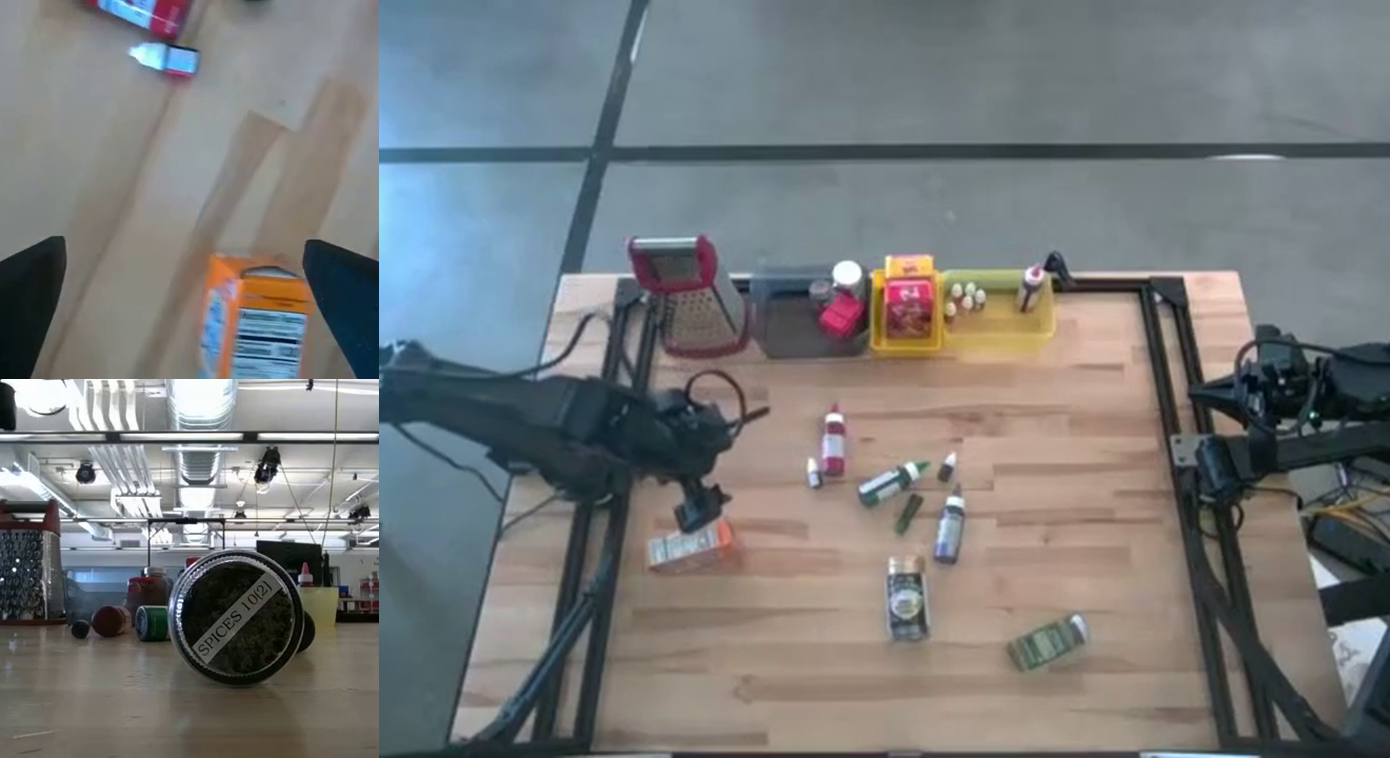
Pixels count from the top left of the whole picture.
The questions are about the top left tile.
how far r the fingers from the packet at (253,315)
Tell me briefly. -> Distance from the claw tips to the packet at (253,315) is estimated at 0.09 m.
